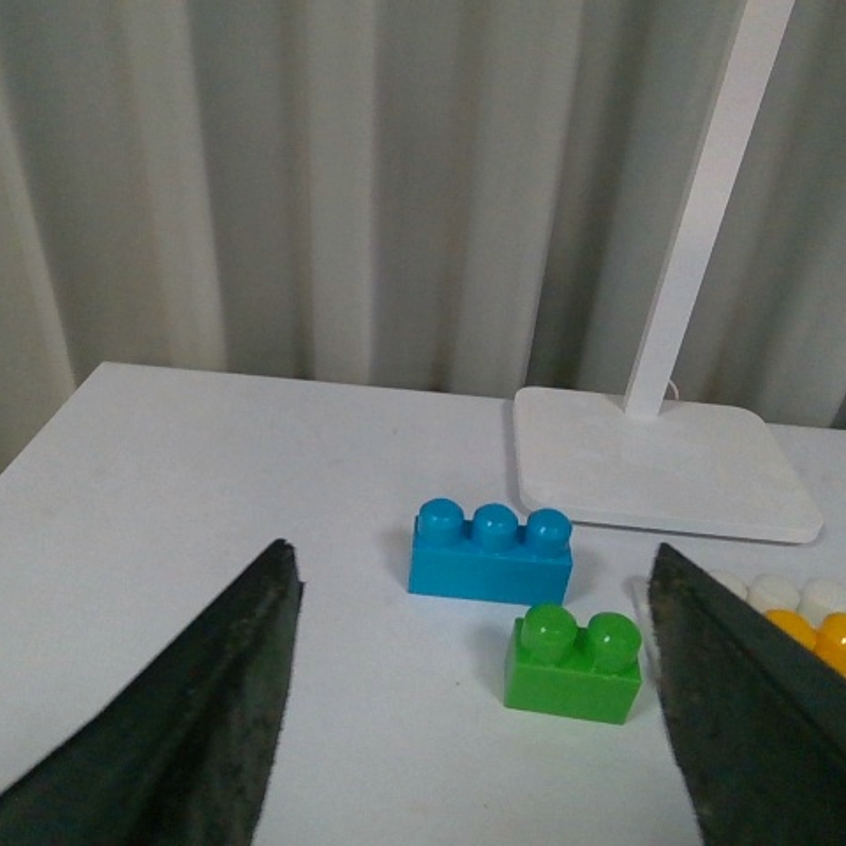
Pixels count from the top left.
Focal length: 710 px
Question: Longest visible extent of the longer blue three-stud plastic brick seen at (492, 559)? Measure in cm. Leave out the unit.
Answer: 9.5

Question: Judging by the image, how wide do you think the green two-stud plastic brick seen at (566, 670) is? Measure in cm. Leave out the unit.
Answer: 6.5

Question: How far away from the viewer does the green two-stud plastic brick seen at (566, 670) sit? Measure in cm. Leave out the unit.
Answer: 35.1

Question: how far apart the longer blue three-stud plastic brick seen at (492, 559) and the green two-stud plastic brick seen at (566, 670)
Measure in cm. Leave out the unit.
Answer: 8.4

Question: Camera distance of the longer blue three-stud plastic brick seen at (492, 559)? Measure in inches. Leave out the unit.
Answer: 16.4

